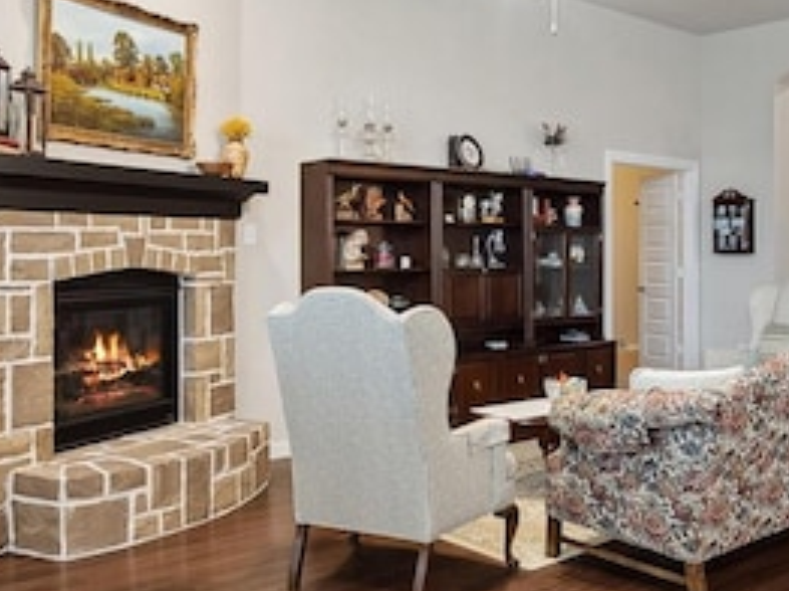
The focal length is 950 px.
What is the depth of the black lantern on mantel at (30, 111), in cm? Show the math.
Opposite edges: (27, 68), (28, 152)
True size ~ 35.1 cm
Size in pixels = sqrt((28 - 27)**2 + (152 - 68)**2) = 84 px
Depth = focal length * true size / size in pixels = 950 * 35.1 / 84 = 397.0 cm
